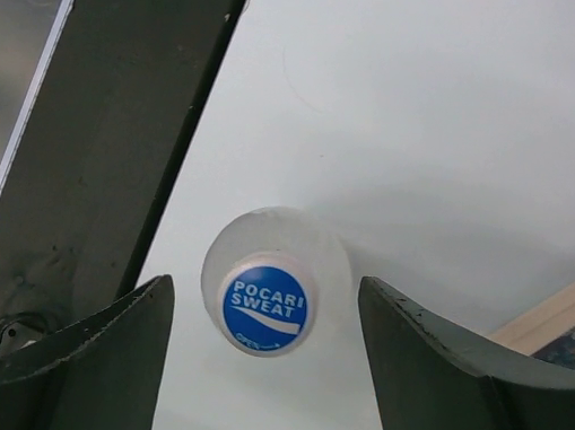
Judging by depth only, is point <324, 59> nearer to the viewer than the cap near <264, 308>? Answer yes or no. no
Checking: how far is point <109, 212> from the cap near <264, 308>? about 0.252 m
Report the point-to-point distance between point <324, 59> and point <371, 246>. about 0.144 m
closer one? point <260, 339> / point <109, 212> point <260, 339>
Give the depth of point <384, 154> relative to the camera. about 0.332 m
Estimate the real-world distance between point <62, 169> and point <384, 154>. about 0.248 m
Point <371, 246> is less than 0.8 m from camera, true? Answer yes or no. yes
